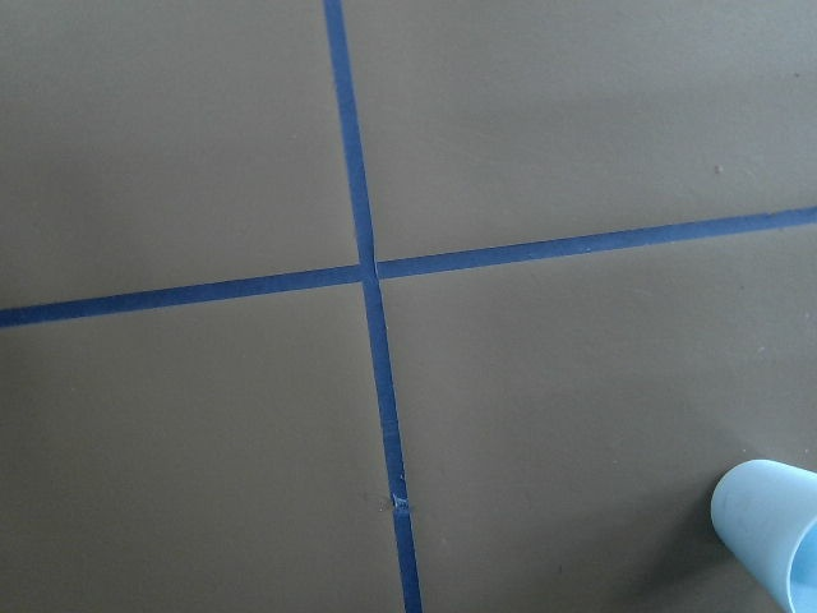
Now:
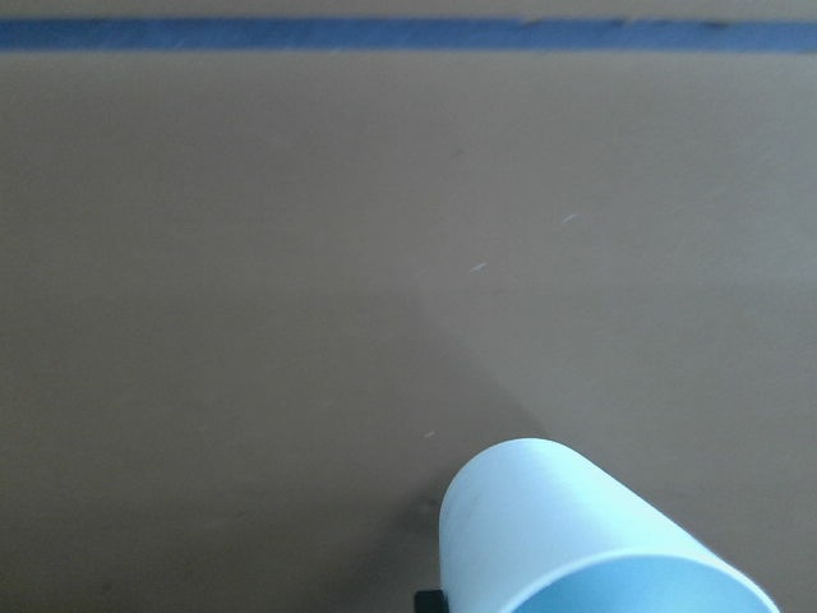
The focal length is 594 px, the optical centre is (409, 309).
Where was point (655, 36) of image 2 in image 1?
out of view
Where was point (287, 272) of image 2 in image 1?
[654, 367]
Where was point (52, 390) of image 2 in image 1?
[524, 453]
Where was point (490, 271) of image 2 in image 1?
[766, 352]
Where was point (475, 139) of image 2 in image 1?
[750, 279]
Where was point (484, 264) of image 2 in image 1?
[762, 348]
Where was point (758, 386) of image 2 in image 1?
out of view
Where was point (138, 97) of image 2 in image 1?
[568, 280]
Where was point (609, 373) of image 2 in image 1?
out of view
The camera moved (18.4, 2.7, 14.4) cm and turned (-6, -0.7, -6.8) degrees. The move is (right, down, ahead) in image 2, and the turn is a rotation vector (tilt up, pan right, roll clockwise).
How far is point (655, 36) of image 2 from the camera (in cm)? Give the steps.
Same point in image 1: out of view, so can't triangulate
Depth: about 19.3 cm
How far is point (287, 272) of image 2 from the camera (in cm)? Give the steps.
Same point in image 1: (654, 367)
Lens distortion: small
Corrected for the turn = (654, 367) rotated by (6, 0.7, 6.8) degrees = (656, 334)
Parallax in x = 656 - 287 = 369 px
Pixels from centre = 656 - 409 = 247 px
Depth = (focal length * move right - pixels from centre * move ahead) / parallax = (594 * 18.4 - 247 * 14.4) / 369 = (10929.6 - 3556.8) / 369 = 7372.8 / 369 = 20.0 cm
